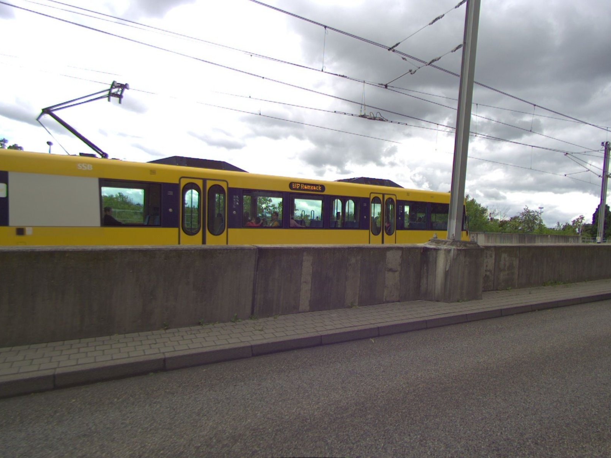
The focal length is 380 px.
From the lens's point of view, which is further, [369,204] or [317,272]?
[369,204]

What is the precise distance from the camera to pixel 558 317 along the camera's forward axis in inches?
265

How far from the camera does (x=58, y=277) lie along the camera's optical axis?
4.44 metres

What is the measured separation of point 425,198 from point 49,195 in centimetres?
1360

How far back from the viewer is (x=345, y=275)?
21.5 ft

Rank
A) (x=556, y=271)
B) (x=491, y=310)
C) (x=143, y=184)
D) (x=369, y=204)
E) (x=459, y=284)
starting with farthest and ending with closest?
(x=369, y=204), (x=143, y=184), (x=556, y=271), (x=459, y=284), (x=491, y=310)

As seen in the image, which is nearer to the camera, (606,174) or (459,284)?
(459,284)

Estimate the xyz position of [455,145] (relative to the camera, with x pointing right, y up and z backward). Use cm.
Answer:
(321, 171, -799)

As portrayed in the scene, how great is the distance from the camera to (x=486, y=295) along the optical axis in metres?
7.74

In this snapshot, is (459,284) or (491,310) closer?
(491,310)

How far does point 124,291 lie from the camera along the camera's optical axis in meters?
4.79

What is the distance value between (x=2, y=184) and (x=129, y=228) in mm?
2833

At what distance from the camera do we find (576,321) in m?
6.49

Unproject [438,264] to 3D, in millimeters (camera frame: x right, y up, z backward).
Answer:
(2628, -676, -7370)

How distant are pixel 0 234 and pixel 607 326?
12.4 meters

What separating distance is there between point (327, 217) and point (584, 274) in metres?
8.51

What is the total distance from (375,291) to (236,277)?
8.89 feet

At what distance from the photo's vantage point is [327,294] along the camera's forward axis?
6353 millimetres

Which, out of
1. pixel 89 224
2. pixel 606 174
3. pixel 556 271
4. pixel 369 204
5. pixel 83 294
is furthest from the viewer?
pixel 606 174

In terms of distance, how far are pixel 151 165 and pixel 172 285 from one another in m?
6.31

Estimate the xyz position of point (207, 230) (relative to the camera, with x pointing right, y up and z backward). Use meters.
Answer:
(-2.94, -0.03, -11.31)

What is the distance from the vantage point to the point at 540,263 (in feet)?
32.2

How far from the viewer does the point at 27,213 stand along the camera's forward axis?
891 cm
